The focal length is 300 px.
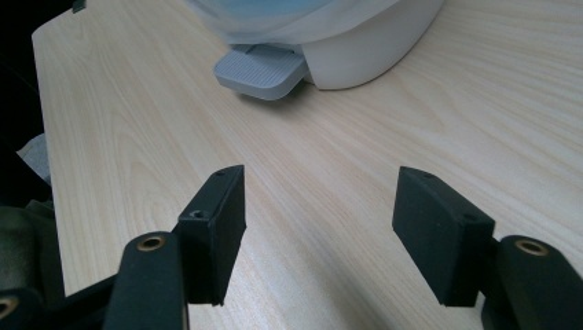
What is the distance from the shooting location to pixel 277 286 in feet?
0.480

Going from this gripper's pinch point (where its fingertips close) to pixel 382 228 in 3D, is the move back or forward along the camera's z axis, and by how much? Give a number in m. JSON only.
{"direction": "forward", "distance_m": 0.035}

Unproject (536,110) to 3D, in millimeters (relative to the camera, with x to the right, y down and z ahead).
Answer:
(132, -30, 158)

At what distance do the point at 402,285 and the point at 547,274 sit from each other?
0.263 feet

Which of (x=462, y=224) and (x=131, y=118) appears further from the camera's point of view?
(x=131, y=118)

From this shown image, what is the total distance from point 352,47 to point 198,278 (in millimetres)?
153

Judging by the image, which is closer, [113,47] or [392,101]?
[392,101]

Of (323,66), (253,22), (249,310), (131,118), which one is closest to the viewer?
(249,310)

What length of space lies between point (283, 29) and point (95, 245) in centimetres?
18.0

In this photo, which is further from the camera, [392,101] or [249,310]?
[392,101]

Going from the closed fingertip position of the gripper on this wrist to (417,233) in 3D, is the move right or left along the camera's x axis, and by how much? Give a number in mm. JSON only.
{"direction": "right", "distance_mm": 28}

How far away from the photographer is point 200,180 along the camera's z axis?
0.651ft

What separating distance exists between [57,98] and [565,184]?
0.433 m

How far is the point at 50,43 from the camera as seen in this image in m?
0.420

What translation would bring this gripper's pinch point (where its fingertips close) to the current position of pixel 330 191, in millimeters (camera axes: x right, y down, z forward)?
(14, 6, 54)

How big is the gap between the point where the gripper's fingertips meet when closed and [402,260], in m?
0.060

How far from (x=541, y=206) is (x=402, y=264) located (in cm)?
6.7

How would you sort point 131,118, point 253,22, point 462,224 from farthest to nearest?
1. point 131,118
2. point 253,22
3. point 462,224

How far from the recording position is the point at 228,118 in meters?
0.224

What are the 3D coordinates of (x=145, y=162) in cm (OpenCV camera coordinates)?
(-10.9, -0.2, 22.4)

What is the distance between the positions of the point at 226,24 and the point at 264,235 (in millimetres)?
133

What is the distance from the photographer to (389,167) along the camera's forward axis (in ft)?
0.540

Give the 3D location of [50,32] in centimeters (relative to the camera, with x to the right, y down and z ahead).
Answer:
(-36.2, -20.2, 44.7)

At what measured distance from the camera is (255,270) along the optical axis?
15.4 cm

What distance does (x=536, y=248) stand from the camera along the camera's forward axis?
6.5 centimetres

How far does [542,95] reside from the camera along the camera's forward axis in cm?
16.2

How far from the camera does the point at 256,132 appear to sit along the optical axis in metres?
0.208
